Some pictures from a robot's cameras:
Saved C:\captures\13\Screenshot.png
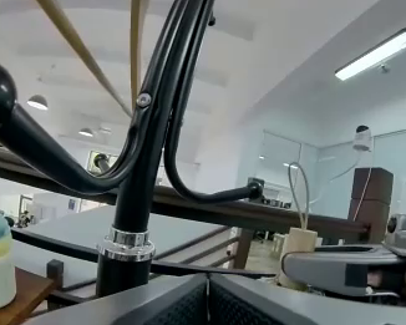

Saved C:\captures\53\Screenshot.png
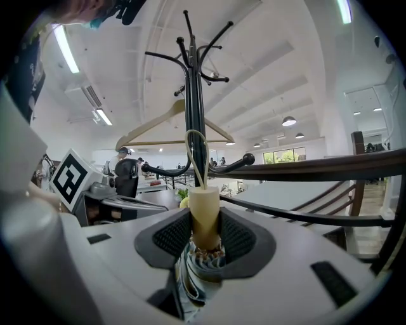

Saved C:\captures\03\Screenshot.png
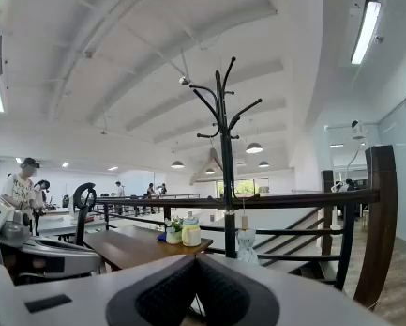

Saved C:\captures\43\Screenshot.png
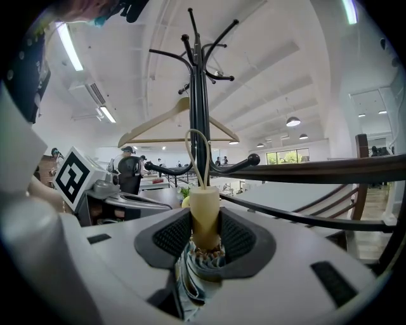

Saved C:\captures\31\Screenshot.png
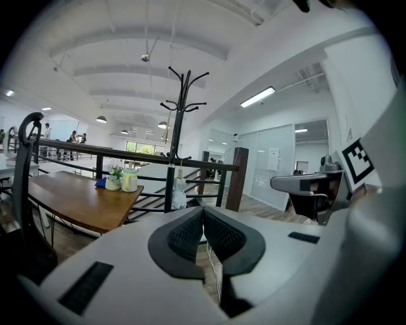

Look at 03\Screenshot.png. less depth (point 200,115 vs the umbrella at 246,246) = umbrella at 246,246
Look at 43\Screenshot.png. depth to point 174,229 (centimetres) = 7.3
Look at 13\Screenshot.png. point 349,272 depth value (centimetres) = 10.7
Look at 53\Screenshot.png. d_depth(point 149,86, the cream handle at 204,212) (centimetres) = 214.0
